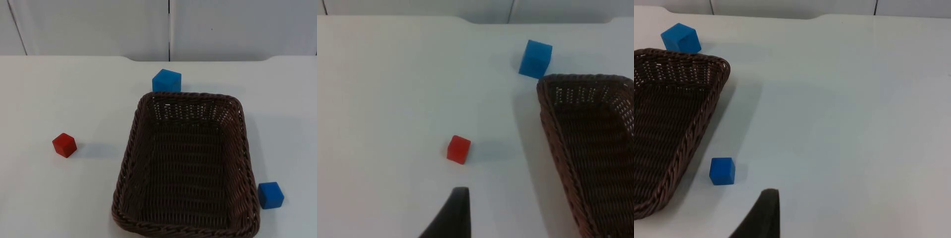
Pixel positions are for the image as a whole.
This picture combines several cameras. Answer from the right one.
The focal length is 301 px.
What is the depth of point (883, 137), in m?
0.502
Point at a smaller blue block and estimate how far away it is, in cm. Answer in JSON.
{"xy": [721, 170], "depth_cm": 42.5}
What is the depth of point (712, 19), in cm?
76.5
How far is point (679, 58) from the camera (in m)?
0.549
